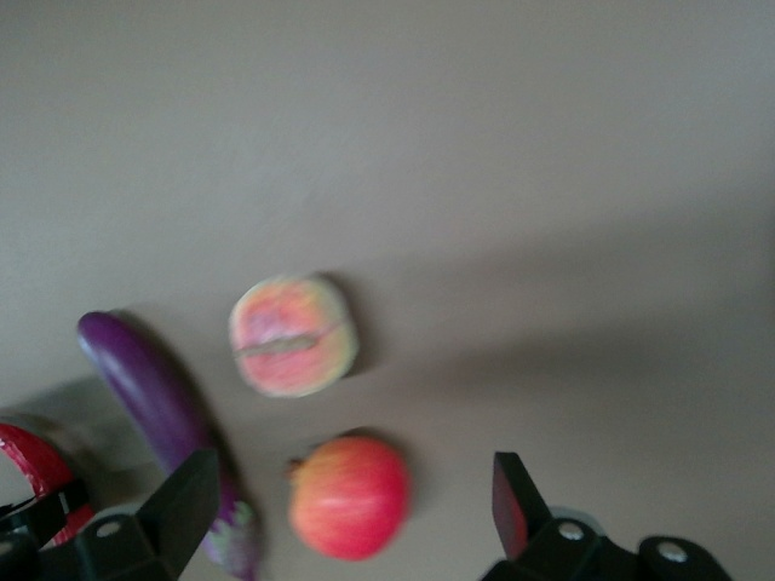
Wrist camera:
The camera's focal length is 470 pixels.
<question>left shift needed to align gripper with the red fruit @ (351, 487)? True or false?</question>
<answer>True.</answer>
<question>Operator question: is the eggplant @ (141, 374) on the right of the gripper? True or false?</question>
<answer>False.</answer>
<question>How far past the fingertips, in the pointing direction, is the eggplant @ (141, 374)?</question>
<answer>0.159 meters or so.</answer>
